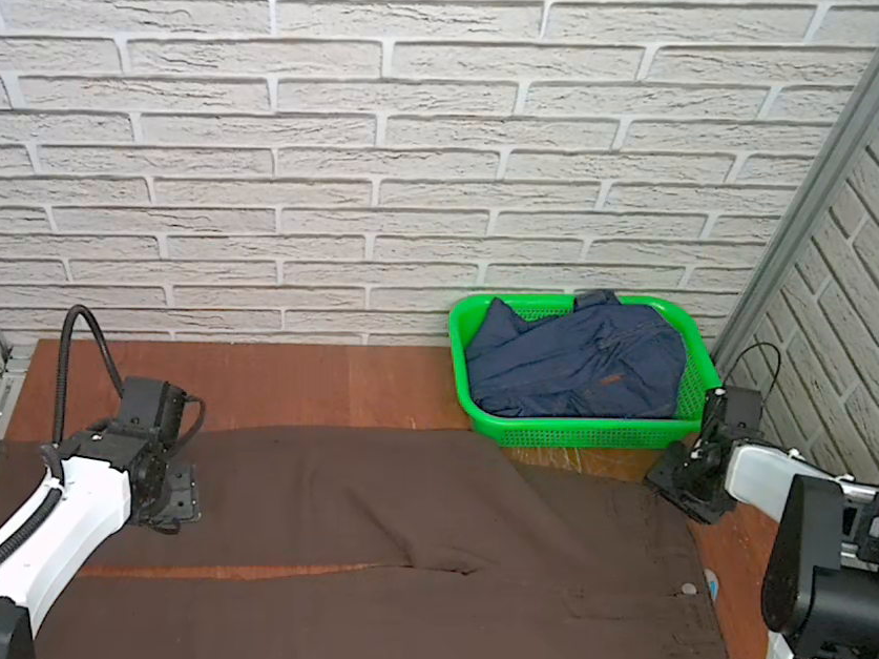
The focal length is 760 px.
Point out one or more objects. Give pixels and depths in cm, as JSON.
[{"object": "navy blue trousers", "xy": [604, 357], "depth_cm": 114.7}]
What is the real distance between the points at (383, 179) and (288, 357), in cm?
33.1
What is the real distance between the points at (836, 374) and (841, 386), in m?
0.018
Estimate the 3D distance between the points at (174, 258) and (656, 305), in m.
0.750
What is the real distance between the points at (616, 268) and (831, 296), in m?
0.281
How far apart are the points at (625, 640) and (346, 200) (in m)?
0.686
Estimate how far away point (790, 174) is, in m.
1.046
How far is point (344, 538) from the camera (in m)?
1.013
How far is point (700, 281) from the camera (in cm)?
118.8
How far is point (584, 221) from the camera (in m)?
1.099
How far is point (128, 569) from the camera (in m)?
0.988
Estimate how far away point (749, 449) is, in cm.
76.7
